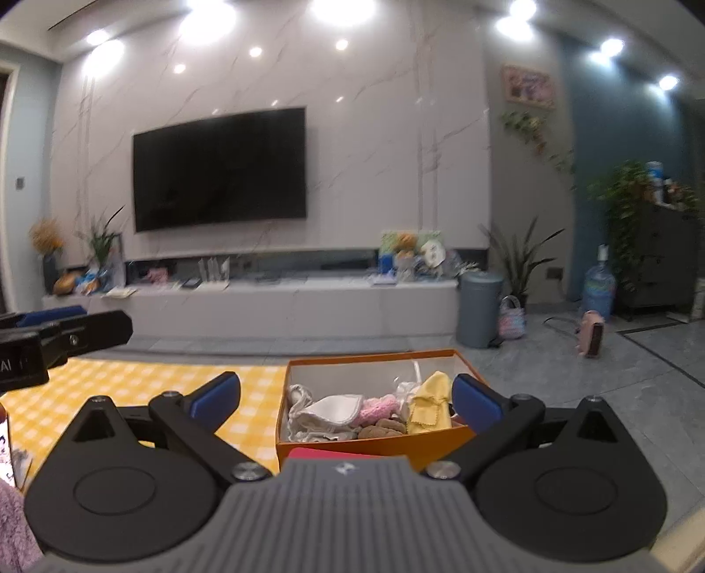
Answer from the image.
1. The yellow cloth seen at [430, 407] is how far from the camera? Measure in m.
Its depth is about 0.452m.
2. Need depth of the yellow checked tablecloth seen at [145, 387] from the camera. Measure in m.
The depth is 0.632m.
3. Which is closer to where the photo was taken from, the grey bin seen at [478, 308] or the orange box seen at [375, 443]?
It's the orange box.
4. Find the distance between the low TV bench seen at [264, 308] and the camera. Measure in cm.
It's about 189.6cm away.
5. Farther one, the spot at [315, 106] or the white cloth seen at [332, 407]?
The spot at [315, 106], by depth.
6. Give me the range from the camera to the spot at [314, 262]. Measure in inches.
82.9in from the camera.
